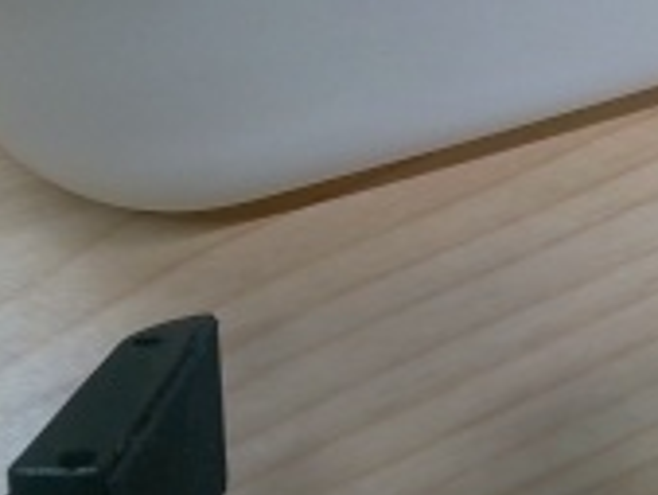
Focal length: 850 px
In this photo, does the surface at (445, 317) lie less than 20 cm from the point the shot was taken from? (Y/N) Y
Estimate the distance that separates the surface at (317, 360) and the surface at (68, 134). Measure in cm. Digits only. 4.5
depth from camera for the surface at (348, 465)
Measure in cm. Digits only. 11.5
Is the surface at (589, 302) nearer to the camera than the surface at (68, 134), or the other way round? surface at (68, 134)
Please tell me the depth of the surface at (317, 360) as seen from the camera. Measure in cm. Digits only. 12.3
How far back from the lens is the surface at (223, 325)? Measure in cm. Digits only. 12.6
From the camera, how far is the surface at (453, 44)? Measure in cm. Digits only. 11.1
